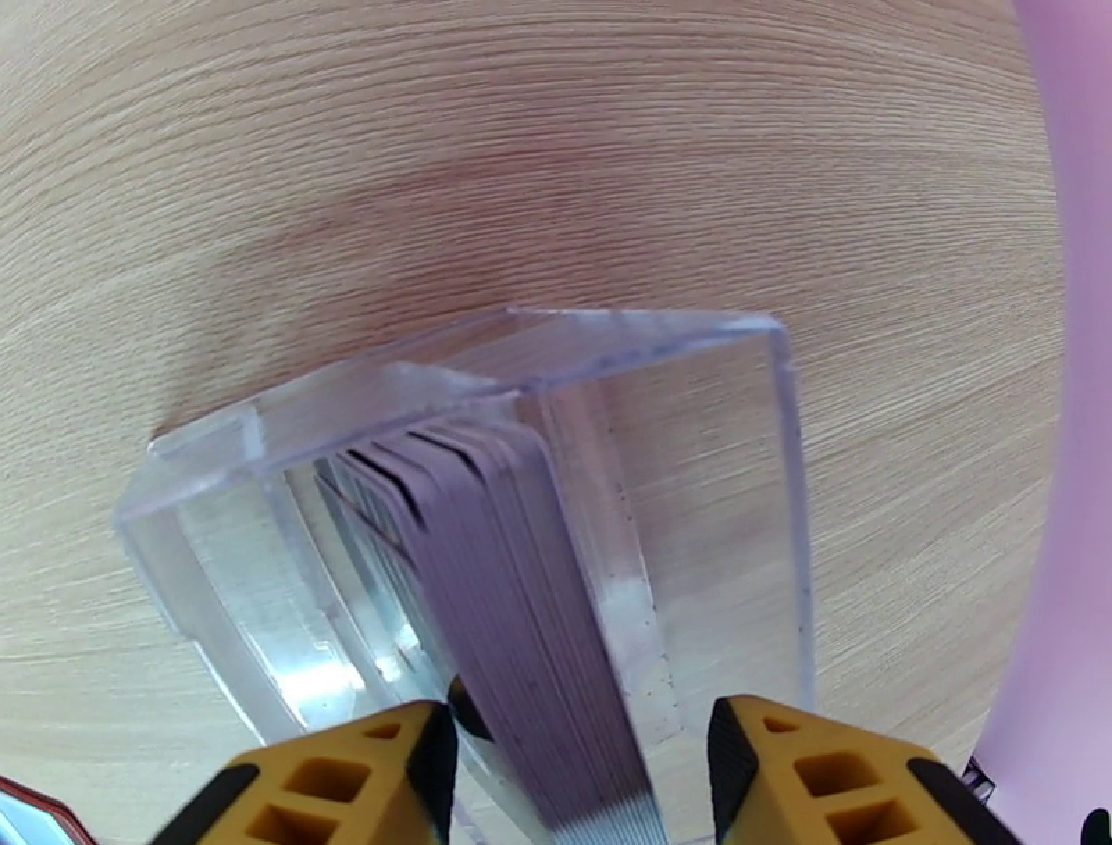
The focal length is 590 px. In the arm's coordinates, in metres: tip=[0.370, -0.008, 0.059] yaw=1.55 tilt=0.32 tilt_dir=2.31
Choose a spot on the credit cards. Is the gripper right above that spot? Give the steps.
Credit cards: at (528, 583)
Where the gripper would land: (589, 727)
Error right in the image ≈ -0.011 m
Error up in the image ≈ 0.038 m
Image right, in the arm's axes = (cos(yaw), sin(yaw)) = (cos(1.55), sin(1.55)) = (0.021, 1.000)
Image up, in the arm's axes = (-sin(yaw), cos(yaw)) = (-1.000, 0.021)
Move = error right * image right + error up * image up = -0.011 * (0.021, 1.000) + 0.038 * (-1.000, 0.021) = (-0.038, -0.010) m
New position = tip + move = (0.370, -0.008) + (-0.038, -0.010) = (0.332, -0.018) m
Length of the move = sqrt((-0.038)^2 + (-0.010)^2) = 0.039 m
Lined up (within 0.02 m)? 0.039 >= 0.02, so no
